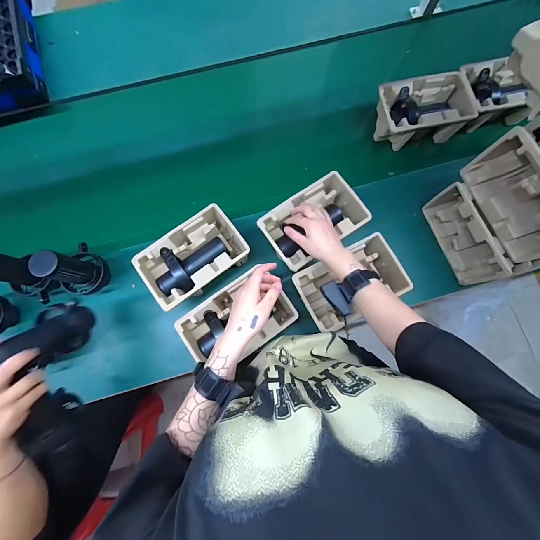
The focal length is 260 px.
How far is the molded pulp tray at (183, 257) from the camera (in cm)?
60.7
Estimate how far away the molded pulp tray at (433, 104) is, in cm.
69.6
